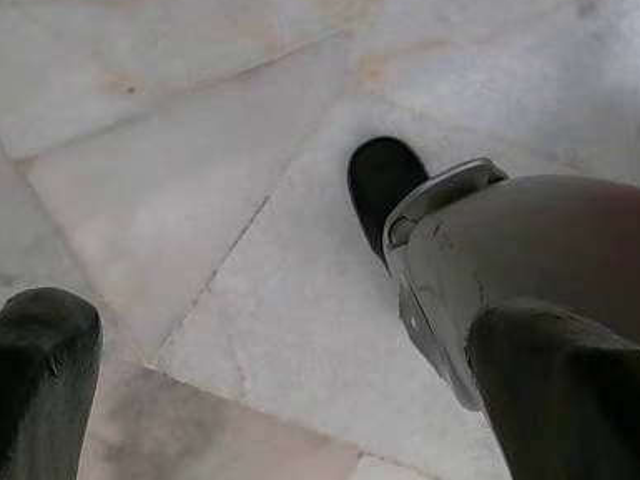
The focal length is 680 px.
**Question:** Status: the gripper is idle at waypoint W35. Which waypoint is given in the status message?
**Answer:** The status message gives waypoint W35.

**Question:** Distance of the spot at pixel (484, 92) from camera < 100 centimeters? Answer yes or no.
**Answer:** Yes.

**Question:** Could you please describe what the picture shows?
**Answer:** The picture shows a downward view of a pale, marble-like tiled floor, with a smooth grey object that has a rounded black tip at the right and dark gripper fingers at the lower edges.

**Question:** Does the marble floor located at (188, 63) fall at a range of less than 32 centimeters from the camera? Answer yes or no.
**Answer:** No.

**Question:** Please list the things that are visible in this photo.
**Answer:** In view are a pale tiled floor, a grey object with a rounded black part at its end, and two dark gripper fingers.

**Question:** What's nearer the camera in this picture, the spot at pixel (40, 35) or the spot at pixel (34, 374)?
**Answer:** spot at pixel (34, 374)

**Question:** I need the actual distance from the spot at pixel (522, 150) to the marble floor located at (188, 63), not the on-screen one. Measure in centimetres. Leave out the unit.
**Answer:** 30.4

